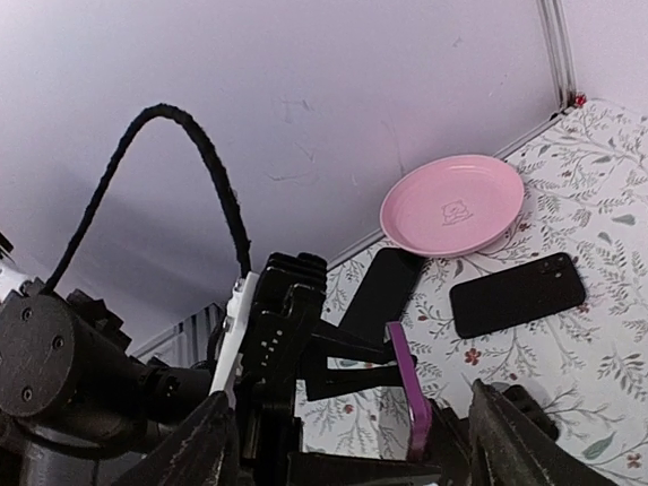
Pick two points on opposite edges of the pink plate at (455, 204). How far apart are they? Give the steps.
True size ≈ 19.5 cm
Edges: (382, 227), (523, 185)
Size in the image = √((523 - 382)² + (227 - 185)²) = 147 px
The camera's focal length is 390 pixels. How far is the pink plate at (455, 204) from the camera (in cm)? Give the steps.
Depth = focal length × true size / size in the image = 390 × 19.5 / 147 = 51.7 cm
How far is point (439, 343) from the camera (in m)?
0.390
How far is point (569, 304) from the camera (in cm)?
34.3
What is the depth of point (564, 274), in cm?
36.8
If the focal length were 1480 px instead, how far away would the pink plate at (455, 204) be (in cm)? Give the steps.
Depth = focal length × true size / size in the image = 1480 × 19.5 / 147 = 196.3 cm
